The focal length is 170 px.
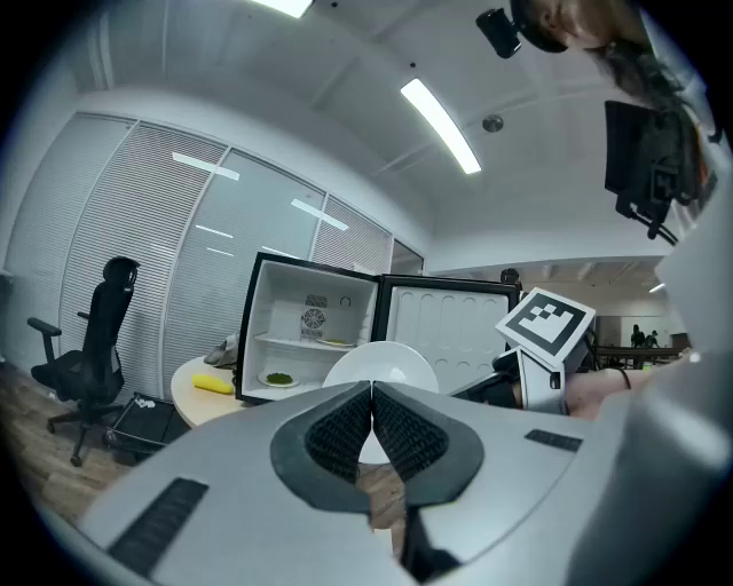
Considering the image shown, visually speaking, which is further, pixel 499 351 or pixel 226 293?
pixel 226 293

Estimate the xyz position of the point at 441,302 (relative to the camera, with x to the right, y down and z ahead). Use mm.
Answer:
(207, 24, 467)

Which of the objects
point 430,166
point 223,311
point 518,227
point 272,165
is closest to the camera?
point 223,311

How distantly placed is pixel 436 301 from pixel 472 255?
2641 mm

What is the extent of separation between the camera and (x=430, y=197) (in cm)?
295.9

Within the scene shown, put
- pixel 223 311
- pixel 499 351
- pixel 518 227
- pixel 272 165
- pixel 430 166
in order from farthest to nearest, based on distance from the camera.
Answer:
pixel 430 166 → pixel 518 227 → pixel 272 165 → pixel 223 311 → pixel 499 351

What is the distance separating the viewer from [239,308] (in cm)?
121.8

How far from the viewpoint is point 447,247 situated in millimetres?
2882

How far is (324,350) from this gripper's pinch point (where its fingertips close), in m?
0.630

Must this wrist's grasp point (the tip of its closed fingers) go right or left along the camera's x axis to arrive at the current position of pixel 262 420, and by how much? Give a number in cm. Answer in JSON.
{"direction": "left", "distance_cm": 5.3}

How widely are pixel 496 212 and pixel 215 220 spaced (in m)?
3.630

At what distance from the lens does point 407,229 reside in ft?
8.695

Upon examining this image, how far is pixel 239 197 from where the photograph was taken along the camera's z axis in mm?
1183

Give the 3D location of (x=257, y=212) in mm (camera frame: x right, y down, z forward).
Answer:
(-982, -726, 1292)

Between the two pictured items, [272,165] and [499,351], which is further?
[272,165]

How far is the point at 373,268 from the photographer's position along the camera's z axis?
2.205m

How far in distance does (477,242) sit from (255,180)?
3089mm

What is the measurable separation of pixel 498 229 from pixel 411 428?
3.193 meters

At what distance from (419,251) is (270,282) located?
8.793ft

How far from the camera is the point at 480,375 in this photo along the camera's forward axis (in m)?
0.392

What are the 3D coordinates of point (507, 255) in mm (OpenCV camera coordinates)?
(2073, -572, 2133)

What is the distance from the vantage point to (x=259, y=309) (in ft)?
1.639

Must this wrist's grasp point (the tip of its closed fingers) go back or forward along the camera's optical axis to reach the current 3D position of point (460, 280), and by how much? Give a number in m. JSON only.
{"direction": "forward", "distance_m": 0.345}

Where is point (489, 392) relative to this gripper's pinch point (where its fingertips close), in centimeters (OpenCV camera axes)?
(9.2, 2.7, 0.4)

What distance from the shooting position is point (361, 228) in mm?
2076

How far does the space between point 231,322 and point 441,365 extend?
1.493m
